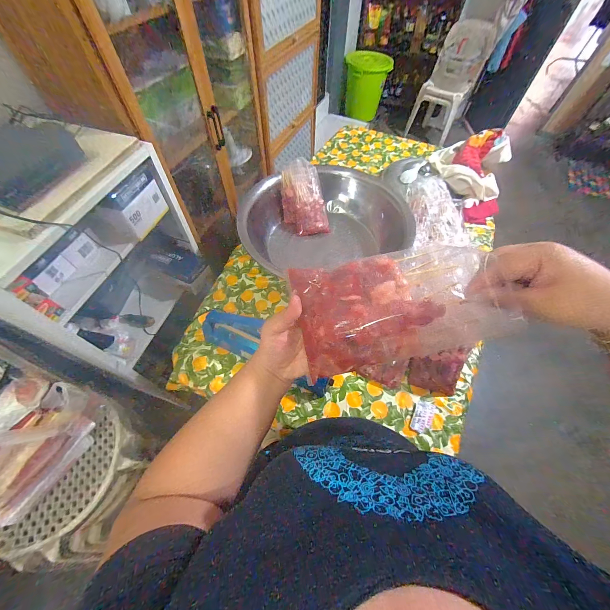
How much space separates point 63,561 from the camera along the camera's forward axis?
0.634 m

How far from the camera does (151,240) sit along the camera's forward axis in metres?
0.912

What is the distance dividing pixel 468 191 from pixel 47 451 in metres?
1.607

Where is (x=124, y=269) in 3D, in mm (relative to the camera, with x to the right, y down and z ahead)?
(-605, -119, 883)

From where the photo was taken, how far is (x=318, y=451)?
26.2cm

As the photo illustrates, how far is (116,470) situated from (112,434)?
0.093 metres

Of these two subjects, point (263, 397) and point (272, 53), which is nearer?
point (263, 397)

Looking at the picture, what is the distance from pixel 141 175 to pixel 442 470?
859mm

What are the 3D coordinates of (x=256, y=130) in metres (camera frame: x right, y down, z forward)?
(-0.204, -0.735, 1.110)

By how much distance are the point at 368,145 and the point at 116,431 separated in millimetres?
1586

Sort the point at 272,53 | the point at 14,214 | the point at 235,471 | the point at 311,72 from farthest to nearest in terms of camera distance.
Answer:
the point at 311,72 > the point at 272,53 > the point at 14,214 > the point at 235,471

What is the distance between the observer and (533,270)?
9.66 inches

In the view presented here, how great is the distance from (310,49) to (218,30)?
2.018 ft

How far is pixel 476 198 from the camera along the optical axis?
1.096 m

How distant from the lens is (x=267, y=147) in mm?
1218

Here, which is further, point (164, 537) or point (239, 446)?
point (239, 446)

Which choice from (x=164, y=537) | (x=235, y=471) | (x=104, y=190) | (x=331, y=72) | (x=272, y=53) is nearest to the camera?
(x=164, y=537)

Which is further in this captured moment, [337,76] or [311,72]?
[337,76]

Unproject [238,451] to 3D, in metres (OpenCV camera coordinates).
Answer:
(-0.082, 0.181, 0.326)

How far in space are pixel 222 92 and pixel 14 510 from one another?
1.295 m

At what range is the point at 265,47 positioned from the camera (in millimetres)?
949

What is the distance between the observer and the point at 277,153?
4.293 ft

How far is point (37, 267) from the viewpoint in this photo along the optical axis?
1.947ft
